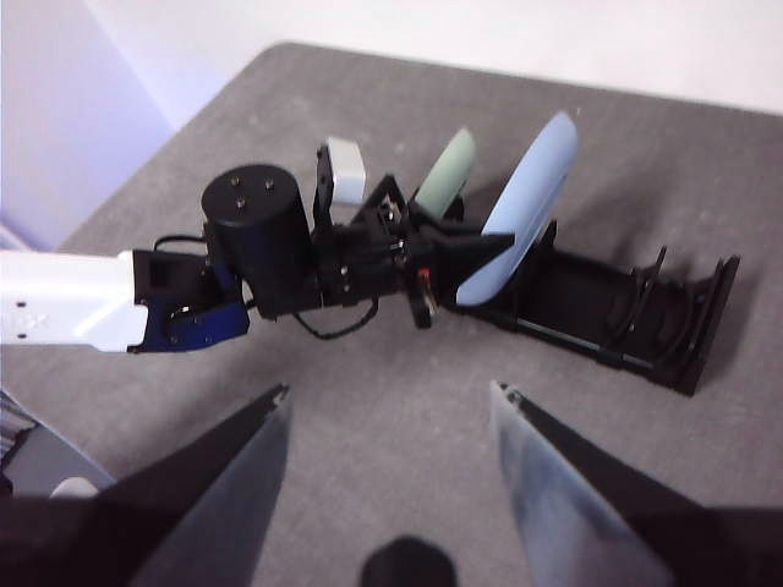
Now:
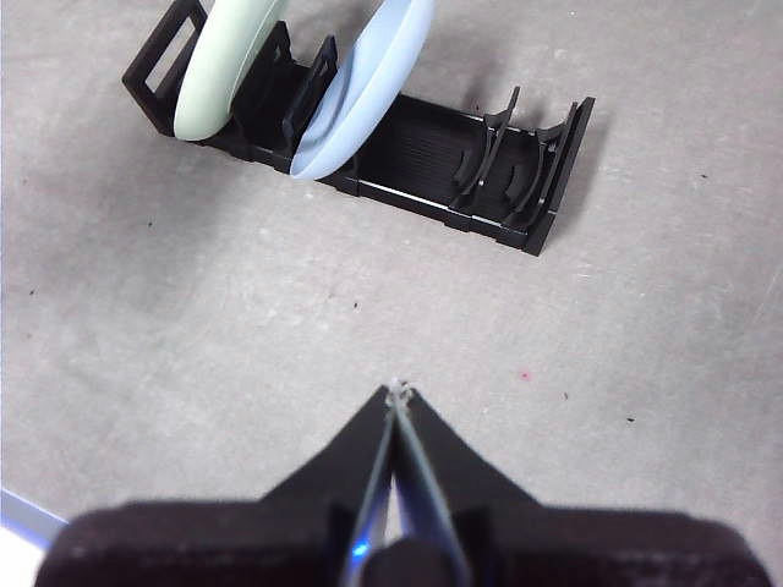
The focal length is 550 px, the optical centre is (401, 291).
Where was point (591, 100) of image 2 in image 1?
[737, 258]
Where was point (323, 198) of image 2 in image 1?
[485, 333]
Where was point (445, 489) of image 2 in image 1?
on the gripper
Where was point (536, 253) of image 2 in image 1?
[689, 394]
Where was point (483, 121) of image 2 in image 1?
[633, 273]
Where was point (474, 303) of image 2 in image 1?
[626, 438]
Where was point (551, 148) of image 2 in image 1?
[699, 299]
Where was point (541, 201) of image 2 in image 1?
[691, 346]
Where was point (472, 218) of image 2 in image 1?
[624, 358]
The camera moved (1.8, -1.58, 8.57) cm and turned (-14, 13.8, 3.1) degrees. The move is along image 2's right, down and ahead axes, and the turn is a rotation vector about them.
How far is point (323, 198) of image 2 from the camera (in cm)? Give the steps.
Same point in image 1: (485, 333)
Lens distortion: small
Corrected for the turn = (485, 333) rotated by (14, -13.8, -3.1) degrees = (350, 196)
Parallax in x = 350 − 323 = 27 px
Pixels from centre = 350 − 401 = -51 px
Depth = (focal length × move right − pixels from centre × move ahead) / parallax = (550 × 1.8 − (-51) × 8.57) / 27 = (990 − (-437.07)) / 27 = 1427.07 / 27 = 52.9 cm
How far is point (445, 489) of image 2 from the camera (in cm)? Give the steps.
Same point in image 1: it moves with the camera, so can't triangulate
Estimated depth ≈ 8.3 cm
